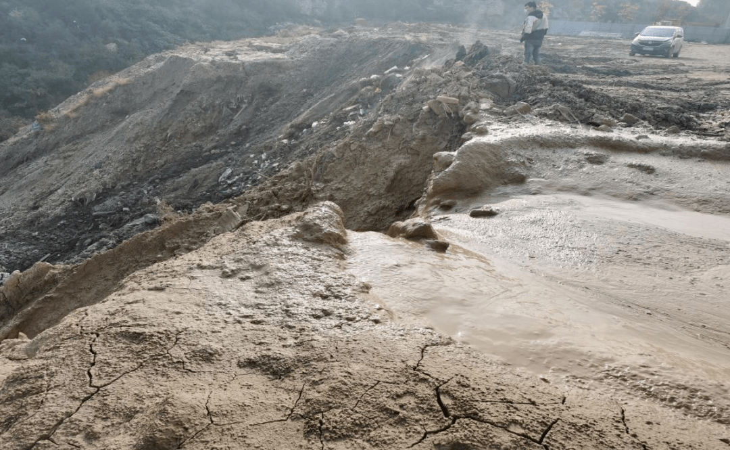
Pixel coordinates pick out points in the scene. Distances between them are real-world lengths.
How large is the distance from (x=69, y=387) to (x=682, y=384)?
105 inches

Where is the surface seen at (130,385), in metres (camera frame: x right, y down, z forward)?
(-1.02, 0.70, 2.04)

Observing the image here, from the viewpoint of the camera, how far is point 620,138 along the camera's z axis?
6.10m

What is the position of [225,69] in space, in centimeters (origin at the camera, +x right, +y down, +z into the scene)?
(-409, -456, 1377)

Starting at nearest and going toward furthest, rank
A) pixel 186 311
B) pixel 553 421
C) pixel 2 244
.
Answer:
pixel 553 421
pixel 186 311
pixel 2 244

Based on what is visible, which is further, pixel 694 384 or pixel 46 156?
pixel 46 156

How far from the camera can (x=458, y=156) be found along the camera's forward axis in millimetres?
5590

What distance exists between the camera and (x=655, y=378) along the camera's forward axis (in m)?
2.08

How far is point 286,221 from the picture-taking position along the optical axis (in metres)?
3.77

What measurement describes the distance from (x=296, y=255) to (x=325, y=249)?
240 millimetres

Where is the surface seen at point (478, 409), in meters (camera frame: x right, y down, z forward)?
(0.44, 0.72, 1.82)

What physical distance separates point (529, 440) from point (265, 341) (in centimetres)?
128

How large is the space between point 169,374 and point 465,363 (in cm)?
134

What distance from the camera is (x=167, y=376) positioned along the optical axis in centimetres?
211

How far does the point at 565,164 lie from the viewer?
5641 millimetres

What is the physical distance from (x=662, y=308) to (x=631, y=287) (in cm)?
28

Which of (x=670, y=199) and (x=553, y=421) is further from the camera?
(x=670, y=199)

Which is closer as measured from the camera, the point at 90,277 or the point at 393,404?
the point at 393,404

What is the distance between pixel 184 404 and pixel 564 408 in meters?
1.51

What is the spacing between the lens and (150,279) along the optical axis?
3072 millimetres

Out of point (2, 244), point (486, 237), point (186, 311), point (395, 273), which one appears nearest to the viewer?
point (186, 311)

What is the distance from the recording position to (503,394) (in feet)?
6.24

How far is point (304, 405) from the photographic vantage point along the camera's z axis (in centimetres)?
191
